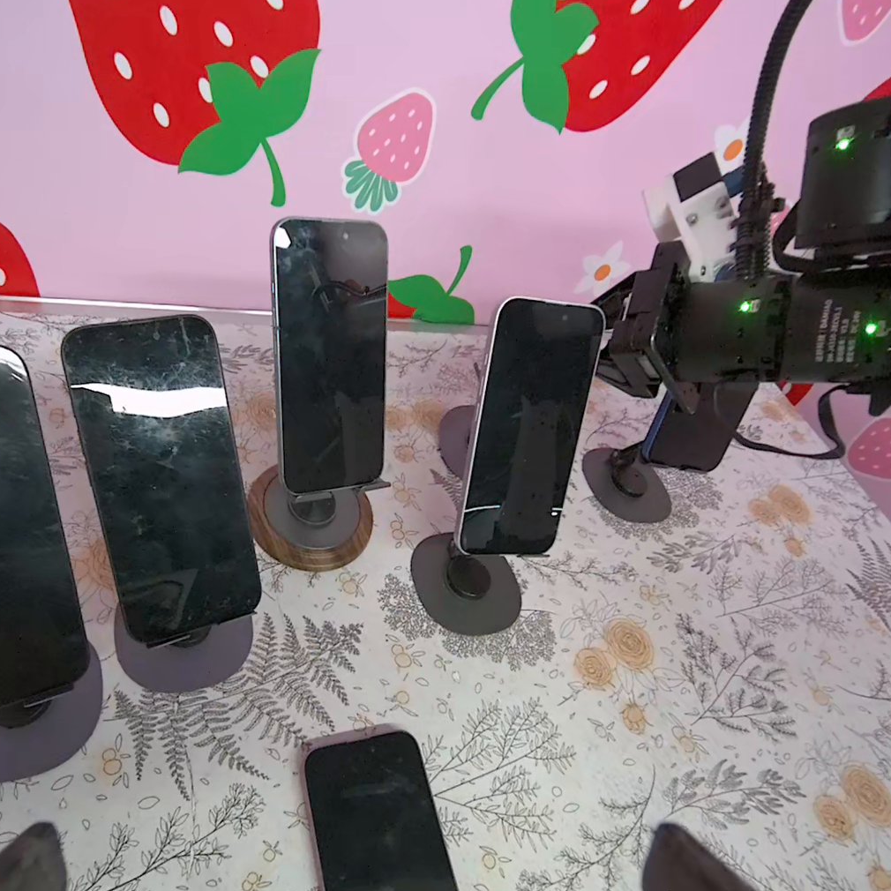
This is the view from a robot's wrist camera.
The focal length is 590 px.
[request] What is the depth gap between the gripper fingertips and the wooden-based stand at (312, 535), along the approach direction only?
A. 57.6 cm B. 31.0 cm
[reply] B. 31.0 cm
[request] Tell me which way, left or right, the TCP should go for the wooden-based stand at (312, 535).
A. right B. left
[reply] B. left
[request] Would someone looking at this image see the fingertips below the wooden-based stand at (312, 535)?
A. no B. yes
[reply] B. yes
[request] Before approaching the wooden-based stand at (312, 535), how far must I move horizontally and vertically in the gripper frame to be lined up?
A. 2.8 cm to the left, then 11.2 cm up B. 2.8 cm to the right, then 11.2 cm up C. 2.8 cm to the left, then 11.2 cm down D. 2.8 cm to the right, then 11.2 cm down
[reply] C. 2.8 cm to the left, then 11.2 cm down
